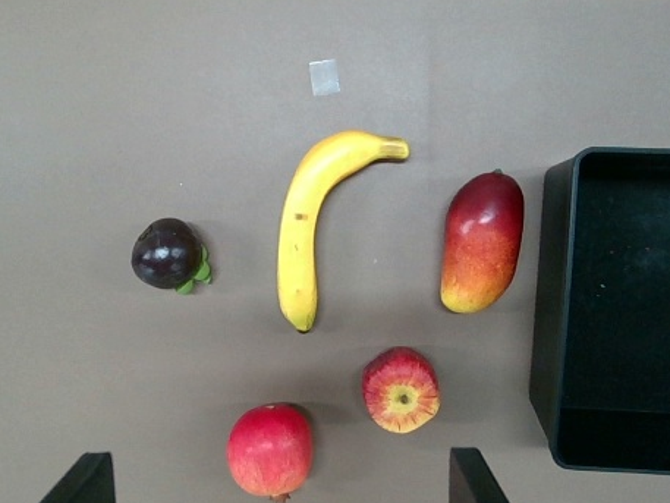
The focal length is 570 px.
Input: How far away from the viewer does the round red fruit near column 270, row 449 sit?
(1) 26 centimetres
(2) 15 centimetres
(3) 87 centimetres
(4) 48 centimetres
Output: (4) 48 centimetres
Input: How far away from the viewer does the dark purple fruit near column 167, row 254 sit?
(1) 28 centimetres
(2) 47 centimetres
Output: (2) 47 centimetres
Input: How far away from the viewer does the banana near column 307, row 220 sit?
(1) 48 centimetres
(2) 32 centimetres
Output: (1) 48 centimetres
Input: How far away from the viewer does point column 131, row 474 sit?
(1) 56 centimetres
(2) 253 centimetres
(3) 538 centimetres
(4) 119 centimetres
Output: (1) 56 centimetres
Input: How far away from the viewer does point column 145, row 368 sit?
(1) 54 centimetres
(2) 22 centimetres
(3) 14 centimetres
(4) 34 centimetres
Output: (1) 54 centimetres
